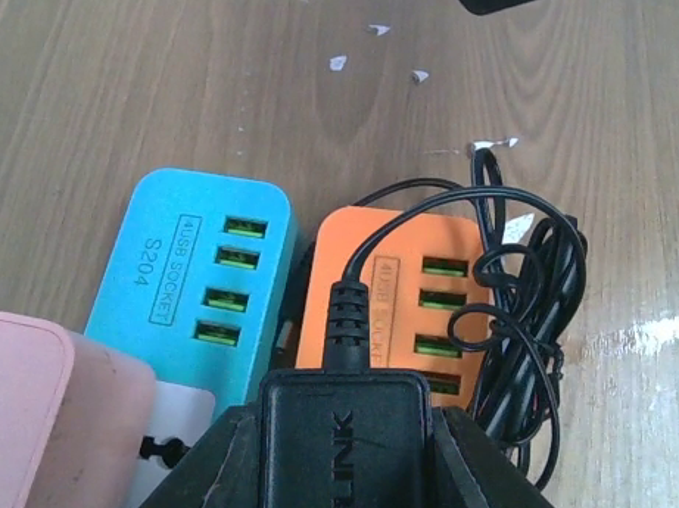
Does the right side of the frame lie nearer to the teal power strip at (189, 296) than the left side does? no
If you stood in front of the camera looking at it, would the pink charger be on your right? yes
Is pulling the orange socket strip at (419, 273) to the left in the photo a way to move it away from the pink charger? no
Someone named the side of the teal power strip at (189, 296) that the black plug adapter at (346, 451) is on and got it right. Which side did they name, right or left? right
If two balls were rolled at equal speed straight from the camera, one to the black plug adapter and one to the teal power strip at (189, 296), which object would be hit later, the teal power strip at (189, 296) or the black plug adapter? the teal power strip
